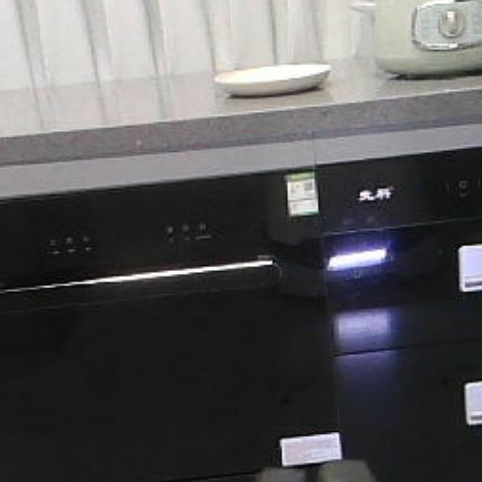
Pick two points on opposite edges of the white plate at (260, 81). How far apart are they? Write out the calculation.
Physical span ≈ 16.9 cm
Edges: (220, 85), (326, 75)
Span in pixels = sqrt((326 - 220)^2 + (85 - 75)^2) = 106 px
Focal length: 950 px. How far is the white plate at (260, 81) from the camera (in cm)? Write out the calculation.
Depth = focal length * physical span / span in pixels = 950 * 16.9 / 106 = 151.5 cm
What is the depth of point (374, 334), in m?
1.509
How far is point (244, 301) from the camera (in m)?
1.469
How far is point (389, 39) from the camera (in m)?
1.510
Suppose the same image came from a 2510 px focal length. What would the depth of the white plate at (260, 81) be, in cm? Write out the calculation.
Depth = focal length * physical span / span in pixels = 2510 * 16.9 / 106 = 400.2 cm
